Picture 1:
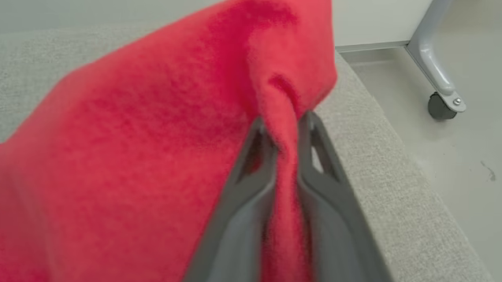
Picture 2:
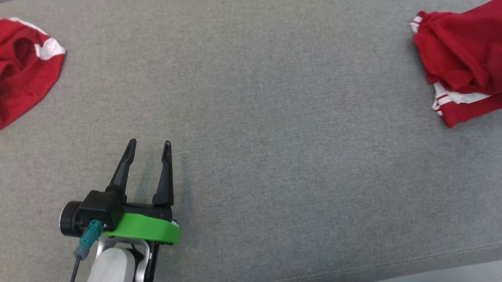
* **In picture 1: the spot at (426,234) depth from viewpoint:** 25.1 centimeters
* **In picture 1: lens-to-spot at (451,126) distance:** 78.4 centimeters
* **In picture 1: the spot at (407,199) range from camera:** 26.2 centimeters
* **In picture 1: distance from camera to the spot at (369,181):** 26.4 centimeters
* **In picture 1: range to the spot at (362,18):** 76.9 centimeters
